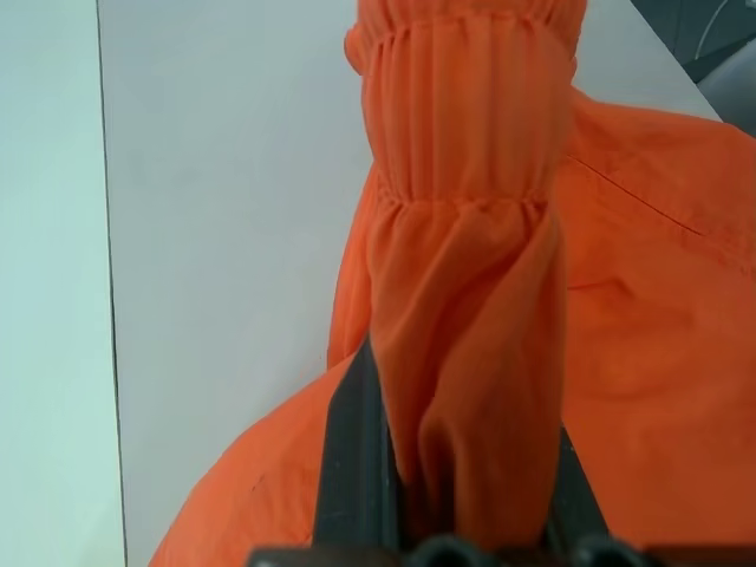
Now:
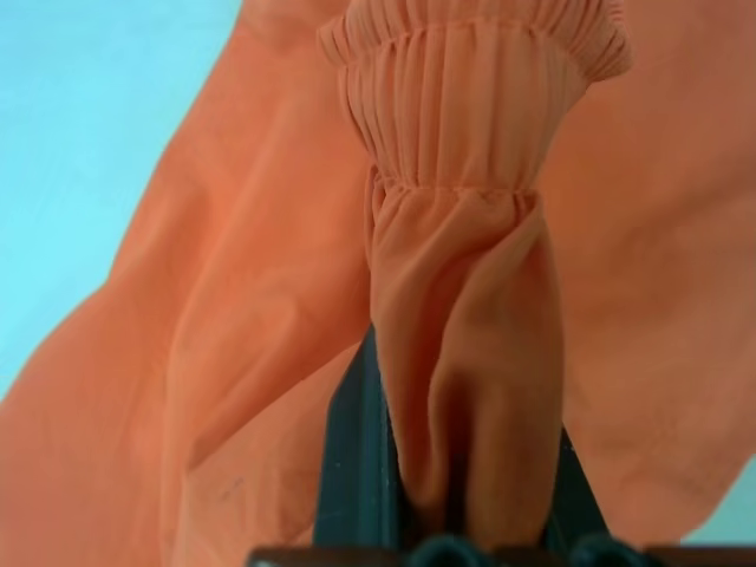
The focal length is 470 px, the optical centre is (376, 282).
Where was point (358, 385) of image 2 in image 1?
on the gripper
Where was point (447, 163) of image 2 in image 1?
moved
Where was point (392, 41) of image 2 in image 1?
moved
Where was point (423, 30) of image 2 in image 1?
moved
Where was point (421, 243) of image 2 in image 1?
moved
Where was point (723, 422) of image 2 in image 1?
out of view
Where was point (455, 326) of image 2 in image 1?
moved
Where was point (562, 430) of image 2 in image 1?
on the gripper
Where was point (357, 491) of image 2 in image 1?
on the gripper
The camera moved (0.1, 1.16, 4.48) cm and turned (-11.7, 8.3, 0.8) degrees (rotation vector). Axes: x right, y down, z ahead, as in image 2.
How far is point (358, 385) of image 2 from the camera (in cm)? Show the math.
Same point in image 1: it moves with the camera, so can't triangulate
Estimated depth ≈ 6.8 cm
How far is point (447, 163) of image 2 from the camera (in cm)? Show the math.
Same point in image 1: it moved, so can't triangulate
Estimated depth ≈ 6.6 cm
